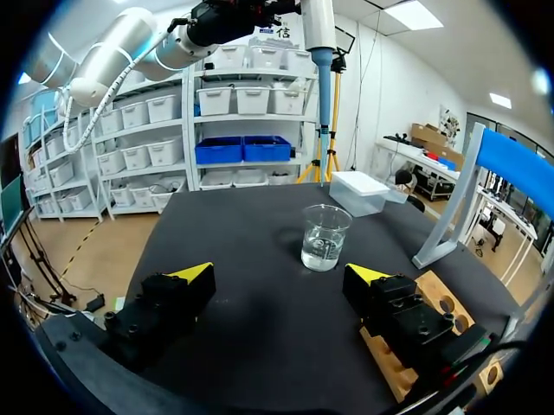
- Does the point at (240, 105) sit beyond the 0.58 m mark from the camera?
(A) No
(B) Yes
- B
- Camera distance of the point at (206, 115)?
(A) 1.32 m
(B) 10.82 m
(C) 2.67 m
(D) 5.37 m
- A
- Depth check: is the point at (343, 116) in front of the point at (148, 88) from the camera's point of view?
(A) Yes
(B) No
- B
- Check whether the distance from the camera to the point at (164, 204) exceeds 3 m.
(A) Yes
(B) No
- B
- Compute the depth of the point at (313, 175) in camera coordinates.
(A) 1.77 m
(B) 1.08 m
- A
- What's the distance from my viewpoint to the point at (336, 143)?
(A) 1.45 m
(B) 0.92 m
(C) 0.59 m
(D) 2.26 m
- D
